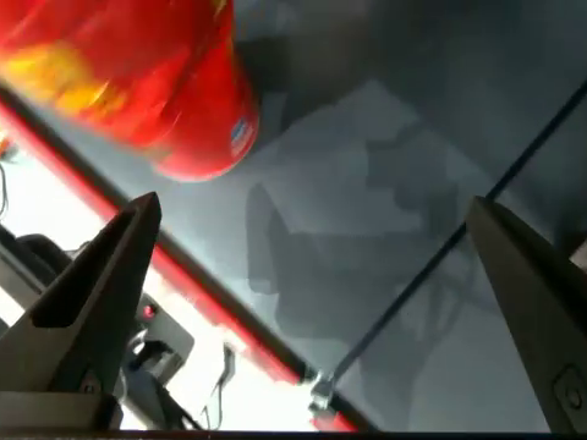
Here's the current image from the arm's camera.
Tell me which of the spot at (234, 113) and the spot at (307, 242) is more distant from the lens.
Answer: spot at (307, 242)
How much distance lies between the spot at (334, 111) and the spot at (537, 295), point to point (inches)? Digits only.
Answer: 6.2
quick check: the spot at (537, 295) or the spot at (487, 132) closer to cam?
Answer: spot at (537, 295)
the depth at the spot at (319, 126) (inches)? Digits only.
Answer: 8.7
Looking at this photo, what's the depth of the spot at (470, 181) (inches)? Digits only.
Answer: 8.6
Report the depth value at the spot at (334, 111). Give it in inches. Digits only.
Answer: 8.7
